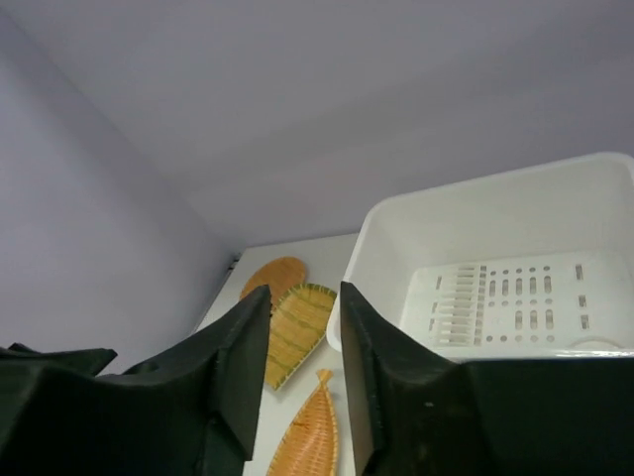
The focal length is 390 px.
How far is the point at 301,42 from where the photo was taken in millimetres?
624

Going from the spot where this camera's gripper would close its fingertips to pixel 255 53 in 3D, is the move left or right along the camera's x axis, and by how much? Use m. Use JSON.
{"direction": "left", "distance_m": 0.104}

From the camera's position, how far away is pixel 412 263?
2.204 ft

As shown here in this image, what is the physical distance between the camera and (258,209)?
0.99 meters

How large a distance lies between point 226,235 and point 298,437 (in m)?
0.68

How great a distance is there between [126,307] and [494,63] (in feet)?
2.88

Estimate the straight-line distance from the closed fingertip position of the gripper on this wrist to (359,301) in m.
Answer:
0.03

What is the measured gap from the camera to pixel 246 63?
68.9 cm

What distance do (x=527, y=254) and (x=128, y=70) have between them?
0.82 meters

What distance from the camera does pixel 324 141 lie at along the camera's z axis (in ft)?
2.47

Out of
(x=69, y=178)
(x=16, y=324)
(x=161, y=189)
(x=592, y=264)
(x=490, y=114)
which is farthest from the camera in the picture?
(x=161, y=189)

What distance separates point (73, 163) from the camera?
84.3 cm

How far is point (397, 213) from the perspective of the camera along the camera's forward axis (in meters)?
0.62

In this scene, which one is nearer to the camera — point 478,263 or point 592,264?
point 592,264

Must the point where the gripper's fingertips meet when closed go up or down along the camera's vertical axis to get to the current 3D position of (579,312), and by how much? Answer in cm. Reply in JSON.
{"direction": "down", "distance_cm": 7.1}

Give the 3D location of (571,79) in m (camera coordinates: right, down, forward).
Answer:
(0.340, -0.217, 0.522)

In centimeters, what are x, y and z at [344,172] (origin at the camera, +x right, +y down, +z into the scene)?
(5.1, -13.9, 79.2)

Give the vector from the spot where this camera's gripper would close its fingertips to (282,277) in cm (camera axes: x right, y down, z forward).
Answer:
(-7.8, 6.4, 75.1)

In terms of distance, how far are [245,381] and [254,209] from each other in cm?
92.0

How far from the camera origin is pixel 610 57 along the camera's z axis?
0.49m

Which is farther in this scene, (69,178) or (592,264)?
(69,178)

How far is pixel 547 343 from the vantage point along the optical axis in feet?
1.57

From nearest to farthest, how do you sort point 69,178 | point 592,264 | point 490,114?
point 592,264, point 490,114, point 69,178

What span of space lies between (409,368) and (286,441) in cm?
56.8

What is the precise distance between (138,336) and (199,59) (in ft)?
2.06

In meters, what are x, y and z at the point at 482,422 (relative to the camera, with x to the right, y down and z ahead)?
(0.013, 0.014, 0.030)

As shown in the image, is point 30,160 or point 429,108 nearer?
point 429,108
